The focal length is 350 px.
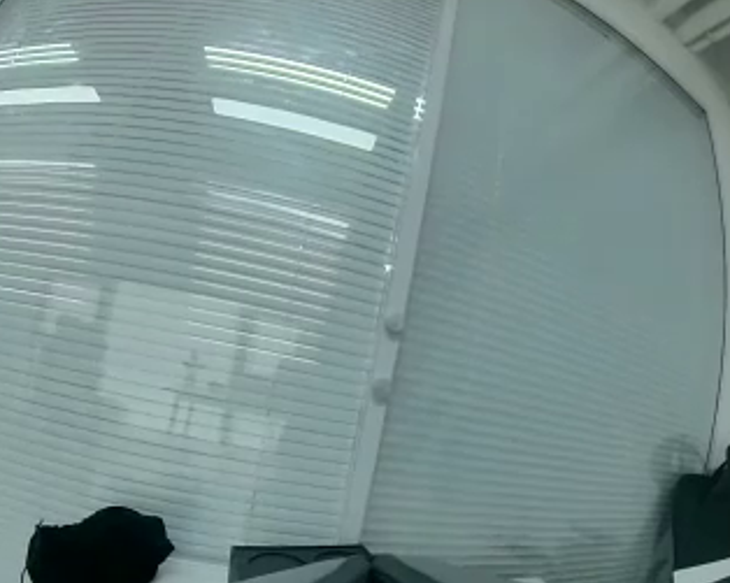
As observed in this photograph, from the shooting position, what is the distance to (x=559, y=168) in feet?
2.469

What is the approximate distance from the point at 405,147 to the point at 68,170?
1.936 feet

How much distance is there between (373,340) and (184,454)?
348 mm

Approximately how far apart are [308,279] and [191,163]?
27.9 centimetres

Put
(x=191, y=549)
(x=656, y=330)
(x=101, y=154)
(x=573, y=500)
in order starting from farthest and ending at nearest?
(x=656, y=330), (x=573, y=500), (x=101, y=154), (x=191, y=549)

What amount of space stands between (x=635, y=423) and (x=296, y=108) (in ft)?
3.239

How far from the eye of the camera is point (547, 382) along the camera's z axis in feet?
2.073

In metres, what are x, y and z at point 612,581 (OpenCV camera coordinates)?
(0.664, 0.700, 0.586)

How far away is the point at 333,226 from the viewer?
0.591 m

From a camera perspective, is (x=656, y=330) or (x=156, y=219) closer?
(x=156, y=219)

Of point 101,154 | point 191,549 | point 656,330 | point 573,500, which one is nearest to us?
point 191,549

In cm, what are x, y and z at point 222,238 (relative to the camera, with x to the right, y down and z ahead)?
(-22.2, -9.1, 54.5)

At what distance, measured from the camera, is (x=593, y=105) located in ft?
2.777

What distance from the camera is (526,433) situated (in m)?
0.599

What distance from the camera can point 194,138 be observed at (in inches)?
22.55

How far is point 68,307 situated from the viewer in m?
0.467

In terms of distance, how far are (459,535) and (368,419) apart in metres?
0.295

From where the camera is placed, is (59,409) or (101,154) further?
(101,154)

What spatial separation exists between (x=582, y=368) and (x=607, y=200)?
420mm

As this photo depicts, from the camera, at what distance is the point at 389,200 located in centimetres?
62.4

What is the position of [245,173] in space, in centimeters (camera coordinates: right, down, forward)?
(-19.3, -20.1, 57.8)

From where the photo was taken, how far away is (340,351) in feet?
1.791

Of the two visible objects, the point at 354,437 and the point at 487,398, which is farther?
the point at 487,398
